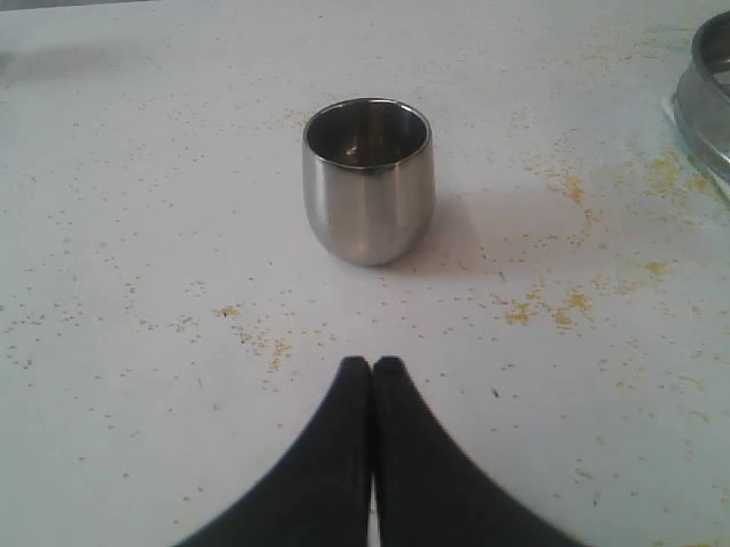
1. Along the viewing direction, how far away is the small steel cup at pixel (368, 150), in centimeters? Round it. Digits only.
33
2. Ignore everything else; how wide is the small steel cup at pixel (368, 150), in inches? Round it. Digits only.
3
